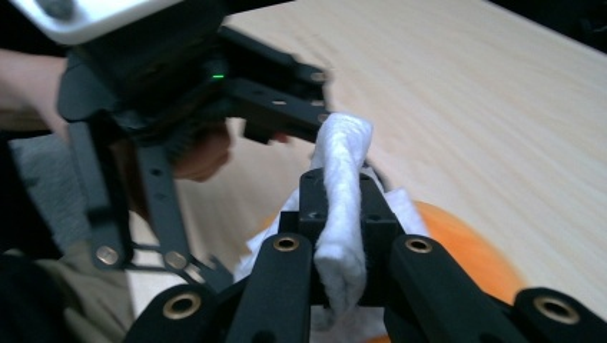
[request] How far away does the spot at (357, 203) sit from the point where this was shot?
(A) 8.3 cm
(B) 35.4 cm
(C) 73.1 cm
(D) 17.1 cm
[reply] A
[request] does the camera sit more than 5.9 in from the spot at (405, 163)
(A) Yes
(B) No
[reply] A
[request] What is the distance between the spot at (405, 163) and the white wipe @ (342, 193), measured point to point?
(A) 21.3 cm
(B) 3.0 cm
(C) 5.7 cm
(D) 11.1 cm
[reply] A
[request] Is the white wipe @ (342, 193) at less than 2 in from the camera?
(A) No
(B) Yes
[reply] A
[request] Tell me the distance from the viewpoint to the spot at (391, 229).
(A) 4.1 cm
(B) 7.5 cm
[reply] B
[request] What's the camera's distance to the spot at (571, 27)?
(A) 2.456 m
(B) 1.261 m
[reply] B
